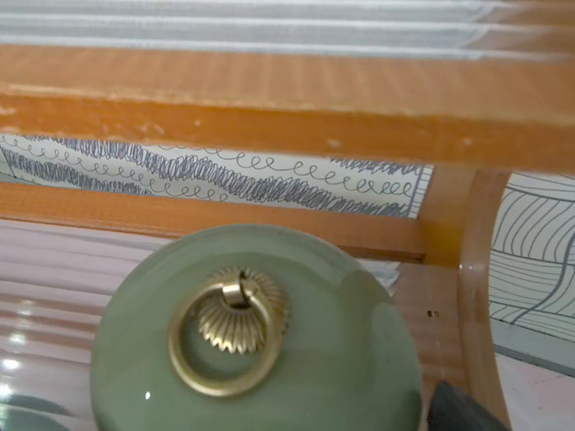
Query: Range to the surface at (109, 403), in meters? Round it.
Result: roughly 0.09 meters
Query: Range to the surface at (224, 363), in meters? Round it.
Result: roughly 0.09 meters
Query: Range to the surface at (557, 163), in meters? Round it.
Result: roughly 0.07 meters
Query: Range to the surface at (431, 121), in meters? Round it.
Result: roughly 0.07 meters
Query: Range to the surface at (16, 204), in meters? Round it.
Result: roughly 0.22 meters
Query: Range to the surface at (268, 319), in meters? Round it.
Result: roughly 0.09 meters
